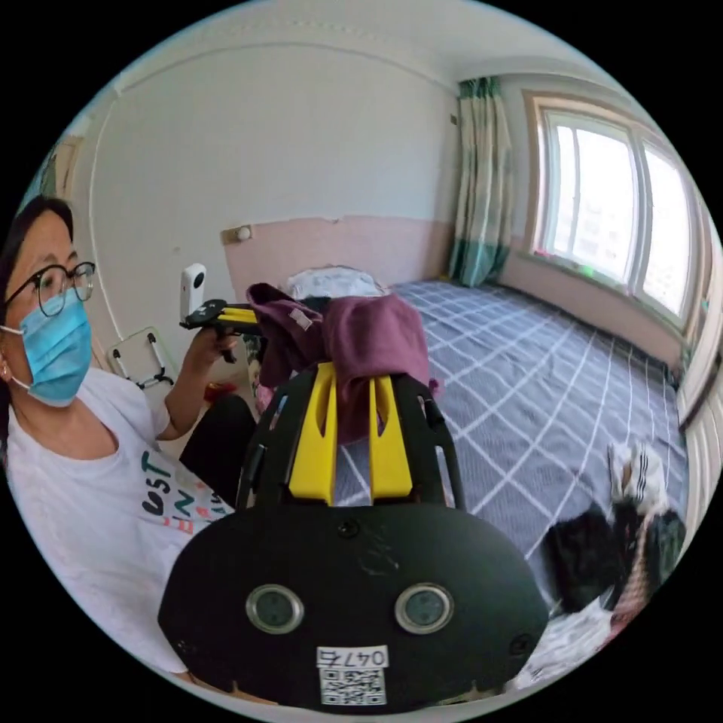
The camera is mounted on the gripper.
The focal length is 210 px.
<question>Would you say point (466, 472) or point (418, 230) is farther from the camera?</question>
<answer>point (418, 230)</answer>
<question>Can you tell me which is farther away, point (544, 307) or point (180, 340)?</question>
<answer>point (544, 307)</answer>
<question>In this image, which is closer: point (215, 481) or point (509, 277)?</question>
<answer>point (215, 481)</answer>
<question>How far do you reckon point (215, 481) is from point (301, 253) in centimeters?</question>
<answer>133 cm</answer>
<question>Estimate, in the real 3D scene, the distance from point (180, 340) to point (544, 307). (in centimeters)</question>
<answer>273 cm</answer>
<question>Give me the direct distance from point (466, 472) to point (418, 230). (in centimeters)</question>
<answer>181 cm</answer>
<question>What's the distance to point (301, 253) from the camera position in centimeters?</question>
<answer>125 cm</answer>
